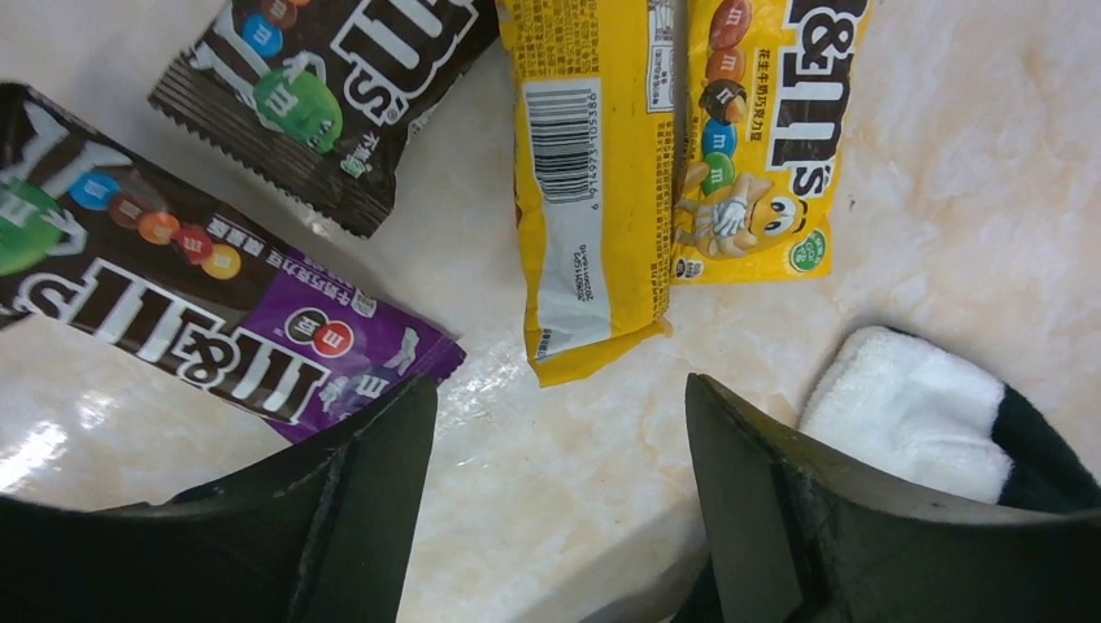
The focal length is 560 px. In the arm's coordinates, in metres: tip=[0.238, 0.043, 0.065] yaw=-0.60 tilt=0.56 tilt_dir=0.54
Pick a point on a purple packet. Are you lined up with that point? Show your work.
Purple packet: pixel (135, 260)
Going straight down, the gripper lands at: (544, 357)
Offset right in the picture: about -0.100 m
Offset up in the picture: about 0.035 m
Picture right, in the arm's axes = (cos(yaw), sin(yaw)) = (cos(-0.60), sin(-0.60)) = (0.825, -0.565)
Picture up, in the arm's axes = (-sin(yaw), cos(yaw)) = (0.565, 0.825)
Move = offset right * picture right + offset up * picture up = -0.100 * (0.825, -0.565) + 0.035 * (0.565, 0.825) = (-0.063, 0.085) m
Target = tip + move = (0.238, 0.043) + (-0.063, 0.085) = (0.175, 0.128) m
Distance to move = sqrt((-0.063)^2 + 0.085^2) = 0.106 m
Lined up (within 0.02 m)? 0.106 >= 0.02, so no
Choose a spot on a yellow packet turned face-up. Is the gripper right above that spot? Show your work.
Yellow packet turned face-up: pixel (770, 46)
Going straight down, the gripper lands at: (544, 357)
Offset right in the picture: about 0.071 m
Offset up in the picture: about 0.086 m
Picture right, in the arm's axes = (cos(yaw), sin(yaw)) = (cos(-0.60), sin(-0.60)) = (0.825, -0.565)
Picture up, in the arm's axes = (-sin(yaw), cos(yaw)) = (0.565, 0.825)
Move = offset right * picture right + offset up * picture up = 0.071 * (0.825, -0.565) + 0.086 * (0.565, 0.825) = (0.107, 0.031) m
Target = tip + move = (0.238, 0.043) + (0.107, 0.031) = (0.345, 0.074) m
Distance to move = sqrt(0.107^2 + 0.031^2) = 0.111 m
Lined up (within 0.02 m)? 0.111 >= 0.02, so no
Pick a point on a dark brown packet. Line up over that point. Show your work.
Dark brown packet: pixel (326, 162)
Going straight down, the gripper lands at: (544, 357)
Offset right in the picture: about -0.056 m
Offset up in the picture: about 0.055 m
Picture right, in the arm's axes = (cos(yaw), sin(yaw)) = (cos(-0.60), sin(-0.60)) = (0.825, -0.565)
Picture up, in the arm's axes = (-sin(yaw), cos(yaw)) = (0.565, 0.825)
Move = offset right * picture right + offset up * picture up = -0.056 * (0.825, -0.565) + 0.055 * (0.565, 0.825) = (-0.015, 0.077) m
Target = tip + move = (0.238, 0.043) + (-0.015, 0.077) = (0.223, 0.120) m
Distance to move = sqrt((-0.015)^2 + 0.077^2) = 0.078 m
Already lined up (within 0.02 m)? 0.078 >= 0.02, so no
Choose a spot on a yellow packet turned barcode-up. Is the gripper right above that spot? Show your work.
Yellow packet turned barcode-up: pixel (590, 46)
Going straight down, the gripper lands at: (544, 357)
Offset right in the picture: about 0.012 m
Offset up in the picture: about 0.083 m
Picture right, in the arm's axes = (cos(yaw), sin(yaw)) = (cos(-0.60), sin(-0.60)) = (0.825, -0.565)
Picture up, in the arm's axes = (-sin(yaw), cos(yaw)) = (0.565, 0.825)
Move = offset right * picture right + offset up * picture up = 0.012 * (0.825, -0.565) + 0.083 * (0.565, 0.825) = (0.057, 0.062) m
Target = tip + move = (0.238, 0.043) + (0.057, 0.062) = (0.295, 0.105) m
Distance to move = sqrt(0.057^2 + 0.062^2) = 0.084 m
Lined up (within 0.02 m)? 0.084 >= 0.02, so no
